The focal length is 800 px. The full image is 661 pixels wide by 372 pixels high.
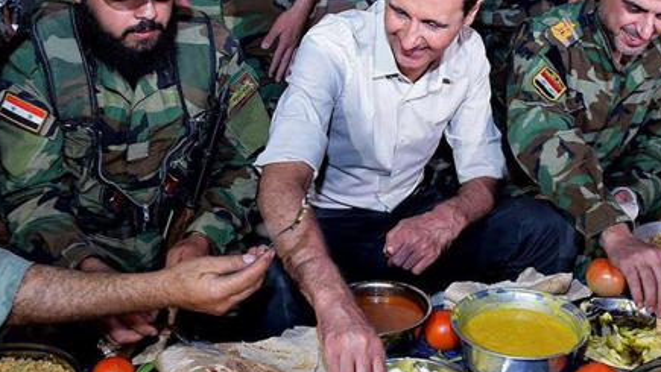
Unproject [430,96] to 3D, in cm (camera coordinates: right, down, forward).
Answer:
(41, -37, 324)

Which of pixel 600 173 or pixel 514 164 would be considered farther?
pixel 514 164

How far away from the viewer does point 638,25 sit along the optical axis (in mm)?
3251

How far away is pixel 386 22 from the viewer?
2.96 meters

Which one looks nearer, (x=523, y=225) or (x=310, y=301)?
(x=310, y=301)

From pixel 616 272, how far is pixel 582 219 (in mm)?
459

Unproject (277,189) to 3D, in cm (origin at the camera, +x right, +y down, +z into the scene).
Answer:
(-17, 1, 258)

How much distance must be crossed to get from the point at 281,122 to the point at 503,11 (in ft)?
6.04

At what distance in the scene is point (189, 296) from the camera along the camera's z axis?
7.13 feet

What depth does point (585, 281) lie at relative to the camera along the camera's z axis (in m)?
2.82

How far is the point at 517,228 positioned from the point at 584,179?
354 mm

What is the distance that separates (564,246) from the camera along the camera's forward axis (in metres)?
3.27

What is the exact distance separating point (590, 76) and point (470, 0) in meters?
0.91

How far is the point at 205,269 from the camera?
2.14 metres

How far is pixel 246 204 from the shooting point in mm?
3217

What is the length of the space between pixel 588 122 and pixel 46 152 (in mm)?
2293

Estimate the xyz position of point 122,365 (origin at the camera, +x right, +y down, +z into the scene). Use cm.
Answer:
(-54, 47, 217)

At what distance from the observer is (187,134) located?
127 inches

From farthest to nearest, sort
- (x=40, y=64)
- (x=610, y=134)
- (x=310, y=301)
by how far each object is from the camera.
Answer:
(x=610, y=134), (x=40, y=64), (x=310, y=301)

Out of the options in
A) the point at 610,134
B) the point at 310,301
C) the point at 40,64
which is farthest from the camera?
the point at 610,134

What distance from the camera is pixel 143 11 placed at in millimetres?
2946

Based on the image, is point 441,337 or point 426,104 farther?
point 426,104

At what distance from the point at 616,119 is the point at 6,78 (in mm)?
2572
